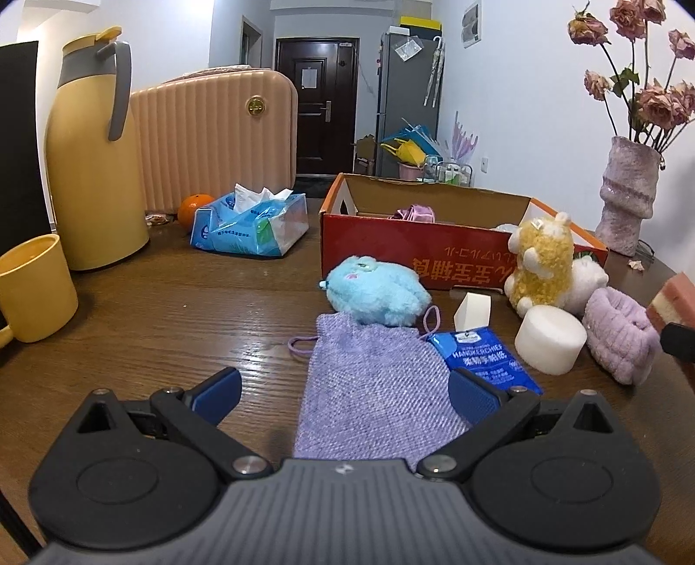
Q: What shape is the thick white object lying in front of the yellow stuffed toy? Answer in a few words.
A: A short, round cylinder.
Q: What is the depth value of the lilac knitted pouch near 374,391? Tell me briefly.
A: Looks like 6.7 inches.
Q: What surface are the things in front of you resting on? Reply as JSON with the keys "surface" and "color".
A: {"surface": "wooden-looking tabletop", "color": "dark brown"}
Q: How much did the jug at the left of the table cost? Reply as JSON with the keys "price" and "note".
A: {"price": null, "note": "The photo doesn't show what the jug cost, so I can't tell."}
